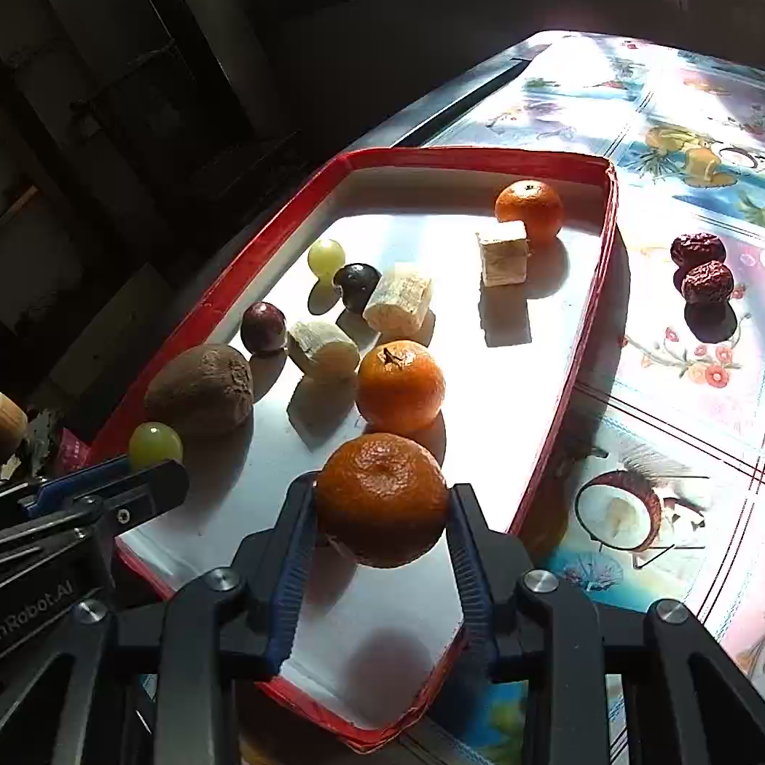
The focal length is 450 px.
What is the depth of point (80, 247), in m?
1.507
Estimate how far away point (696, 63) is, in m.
0.307
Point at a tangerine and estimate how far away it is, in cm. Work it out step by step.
Location: (401, 379)
Edge pixels: (358, 387), (444, 387)
Span in the image = 444 − 358 = 86 px
Physical span ≈ 3.3 cm
Depth = focal length × physical span / span in the image = 450 × 3.3 / 86 = 17.3 cm
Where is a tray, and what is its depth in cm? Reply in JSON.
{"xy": [373, 656], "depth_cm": 13.6}
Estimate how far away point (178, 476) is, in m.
0.159
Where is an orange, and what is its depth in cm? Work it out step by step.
Location: (381, 491)
Edge pixels: (328, 458), (437, 539)
Span in the image = √((437 − 328)² + (539 − 458)²) = 136 px
Physical span ≈ 3.5 cm
Depth = focal length × physical span / span in the image = 450 × 3.5 / 136 = 11.6 cm
